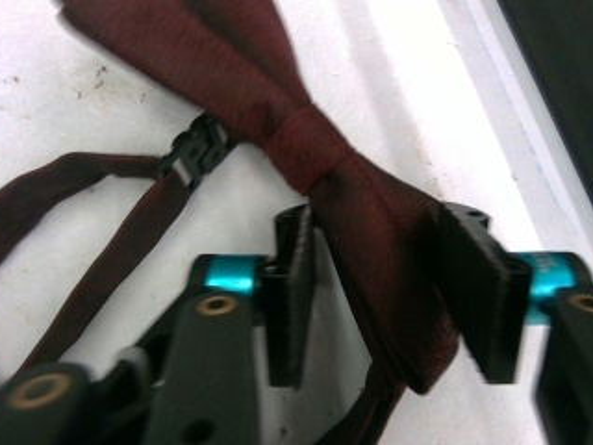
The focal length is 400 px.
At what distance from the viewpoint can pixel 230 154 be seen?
0.118m

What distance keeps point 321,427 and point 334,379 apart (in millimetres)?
12

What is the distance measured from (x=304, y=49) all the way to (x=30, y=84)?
0.079 meters

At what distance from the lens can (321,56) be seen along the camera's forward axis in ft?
0.428

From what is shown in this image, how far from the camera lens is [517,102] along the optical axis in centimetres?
13.4

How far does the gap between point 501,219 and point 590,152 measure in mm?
38

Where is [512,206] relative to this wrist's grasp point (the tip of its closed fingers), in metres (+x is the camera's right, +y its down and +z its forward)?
(0.050, -0.011, 0.012)

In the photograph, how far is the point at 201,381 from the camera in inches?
2.07

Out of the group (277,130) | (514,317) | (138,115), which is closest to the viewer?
(514,317)

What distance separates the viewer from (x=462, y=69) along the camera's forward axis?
0.135 metres

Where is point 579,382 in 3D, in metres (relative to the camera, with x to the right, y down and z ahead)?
(0.039, 0.022, 0.052)

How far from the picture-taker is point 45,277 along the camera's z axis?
0.346 feet

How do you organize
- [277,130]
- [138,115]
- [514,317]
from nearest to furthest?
1. [514,317]
2. [277,130]
3. [138,115]

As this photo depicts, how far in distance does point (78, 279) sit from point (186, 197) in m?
0.033

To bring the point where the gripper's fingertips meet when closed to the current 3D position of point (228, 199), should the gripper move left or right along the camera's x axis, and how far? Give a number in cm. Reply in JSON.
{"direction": "left", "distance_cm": 3.8}

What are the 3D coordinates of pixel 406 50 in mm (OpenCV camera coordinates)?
(38, -59, 134)

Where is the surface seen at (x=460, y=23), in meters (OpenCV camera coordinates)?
(0.060, -0.072, 0.140)

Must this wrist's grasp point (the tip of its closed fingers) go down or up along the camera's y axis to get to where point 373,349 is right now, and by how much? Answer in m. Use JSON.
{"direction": "down", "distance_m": 0.025}

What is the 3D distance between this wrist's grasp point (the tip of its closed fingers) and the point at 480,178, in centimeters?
4.7

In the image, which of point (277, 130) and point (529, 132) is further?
point (529, 132)

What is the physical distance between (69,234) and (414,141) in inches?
3.98

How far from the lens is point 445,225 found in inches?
3.42

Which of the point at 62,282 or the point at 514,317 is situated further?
the point at 62,282

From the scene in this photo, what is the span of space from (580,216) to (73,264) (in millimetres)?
152

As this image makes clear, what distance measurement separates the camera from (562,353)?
0.189 feet

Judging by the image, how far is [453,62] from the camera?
0.444 ft
